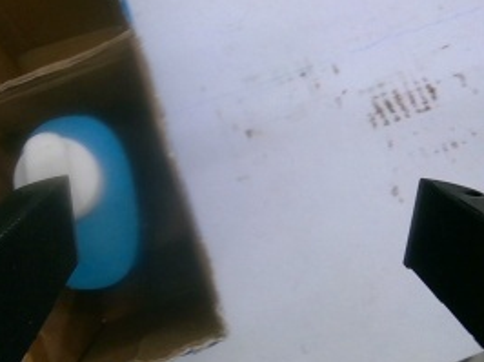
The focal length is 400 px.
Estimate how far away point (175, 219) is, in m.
0.338
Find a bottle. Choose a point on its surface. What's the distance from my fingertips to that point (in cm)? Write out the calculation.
Where the fingertips would meet: pixel (235, 208), depth ≈ 11.4 cm
Bottle: pixel (113, 210), depth ≈ 17.7 cm
Forward = object depth − fingertip depth = 17.7 − 11.4 = 6.3 cm
Right of the fingertips ≈ -4.9 cm
Down from the fingertips ≈ 0.5 cm
Distance = √(forward² + right² + down²) = √(6.3² + (-4.9)² + 0.5²) = 8.0 cm
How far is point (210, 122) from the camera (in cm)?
35.6
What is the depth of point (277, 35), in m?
0.367
